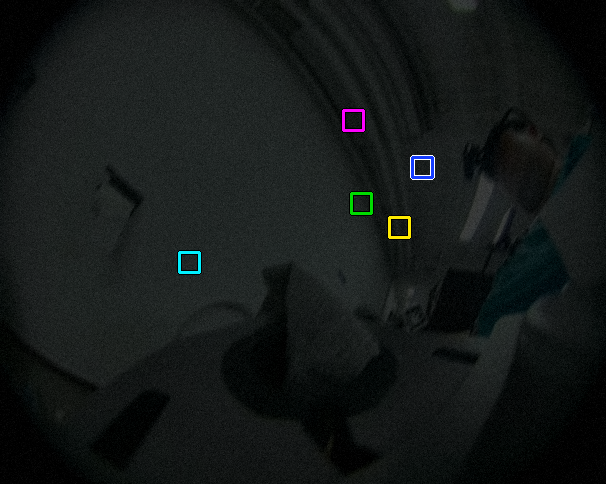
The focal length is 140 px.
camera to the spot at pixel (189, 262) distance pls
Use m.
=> 0.53
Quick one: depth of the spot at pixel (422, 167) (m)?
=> 1.32
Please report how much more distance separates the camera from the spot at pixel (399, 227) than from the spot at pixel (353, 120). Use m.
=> 0.87
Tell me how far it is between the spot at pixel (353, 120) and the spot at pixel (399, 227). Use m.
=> 1.63
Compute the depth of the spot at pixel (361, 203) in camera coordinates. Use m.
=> 1.67
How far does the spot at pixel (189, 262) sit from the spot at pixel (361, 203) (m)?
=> 1.77
